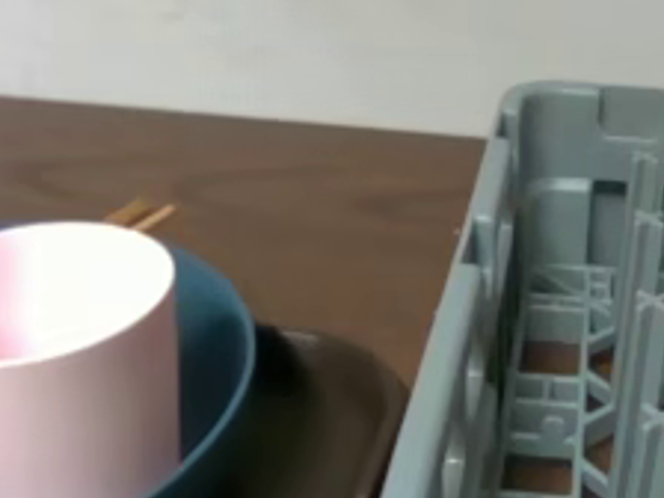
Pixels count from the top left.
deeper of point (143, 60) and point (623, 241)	point (143, 60)
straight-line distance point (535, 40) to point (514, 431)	30 centimetres
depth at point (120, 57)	66 centimetres
